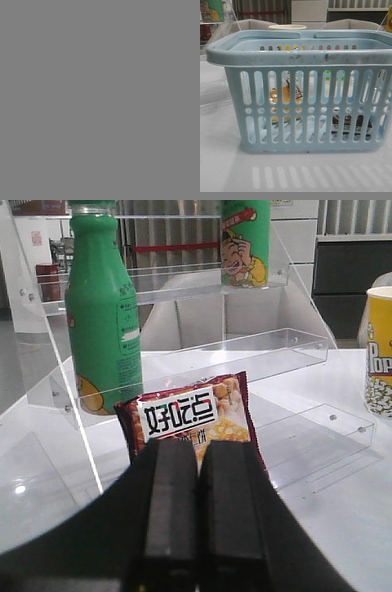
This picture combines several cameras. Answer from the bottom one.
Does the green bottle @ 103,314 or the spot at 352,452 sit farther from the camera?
The spot at 352,452 is more distant.

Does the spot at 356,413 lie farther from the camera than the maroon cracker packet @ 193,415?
yes

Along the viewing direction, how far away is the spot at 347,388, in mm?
Somewhere near 700 millimeters.

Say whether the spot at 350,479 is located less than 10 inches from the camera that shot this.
no

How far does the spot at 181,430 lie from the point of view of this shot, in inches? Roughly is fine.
Maybe 15 inches.

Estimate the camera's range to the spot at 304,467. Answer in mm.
Somewhere near 478 millimeters.

